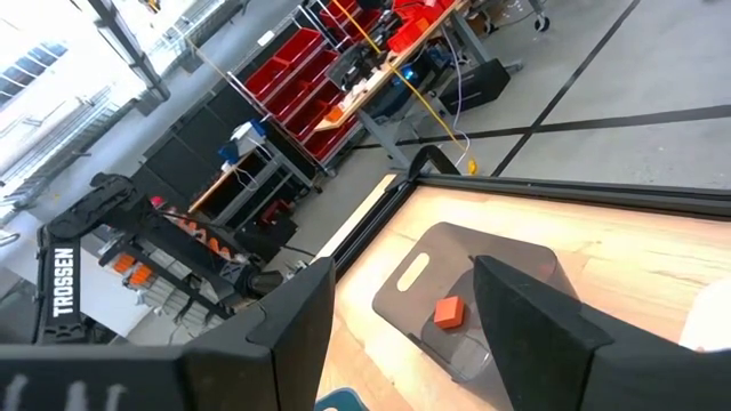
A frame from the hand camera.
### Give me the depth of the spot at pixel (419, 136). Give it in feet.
10.4

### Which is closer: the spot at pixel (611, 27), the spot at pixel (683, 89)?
spot at pixel (683, 89)

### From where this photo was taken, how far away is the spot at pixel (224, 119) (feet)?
12.0

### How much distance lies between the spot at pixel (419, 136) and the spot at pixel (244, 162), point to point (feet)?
5.8

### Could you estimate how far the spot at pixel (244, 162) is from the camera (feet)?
12.1

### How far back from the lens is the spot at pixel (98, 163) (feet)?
12.7

